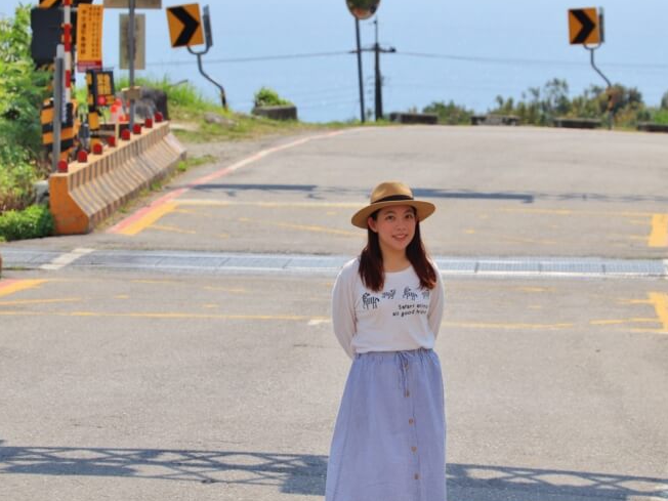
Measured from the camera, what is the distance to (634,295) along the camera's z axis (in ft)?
55.3

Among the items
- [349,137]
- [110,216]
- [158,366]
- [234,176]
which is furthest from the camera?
[349,137]

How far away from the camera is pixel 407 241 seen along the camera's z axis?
7.05 meters

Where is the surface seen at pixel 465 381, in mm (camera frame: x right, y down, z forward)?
(970, 967, 11964)

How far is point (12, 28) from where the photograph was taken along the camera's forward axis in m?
30.0

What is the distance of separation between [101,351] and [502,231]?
965 cm

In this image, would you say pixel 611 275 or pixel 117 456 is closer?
pixel 117 456

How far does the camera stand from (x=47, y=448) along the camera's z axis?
9.42 metres

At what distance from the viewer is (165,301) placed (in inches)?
618

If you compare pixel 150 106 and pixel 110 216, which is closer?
pixel 110 216

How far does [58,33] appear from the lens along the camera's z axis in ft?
71.0

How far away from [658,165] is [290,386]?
17.9 meters

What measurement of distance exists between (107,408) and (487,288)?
291 inches

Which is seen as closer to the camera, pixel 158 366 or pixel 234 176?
pixel 158 366

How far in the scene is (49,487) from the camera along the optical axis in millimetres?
8483

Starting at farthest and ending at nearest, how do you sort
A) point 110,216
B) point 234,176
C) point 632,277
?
point 234,176 → point 110,216 → point 632,277

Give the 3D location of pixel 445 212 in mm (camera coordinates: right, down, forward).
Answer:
(1560, -532, 22806)

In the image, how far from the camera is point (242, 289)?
1686 cm

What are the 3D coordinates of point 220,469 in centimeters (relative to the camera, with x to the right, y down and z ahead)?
(-62, 121, 897)

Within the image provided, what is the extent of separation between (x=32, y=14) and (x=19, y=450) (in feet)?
43.7

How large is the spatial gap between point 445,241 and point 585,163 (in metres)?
8.27

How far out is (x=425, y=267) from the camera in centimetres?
714

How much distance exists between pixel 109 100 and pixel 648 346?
13.8 m
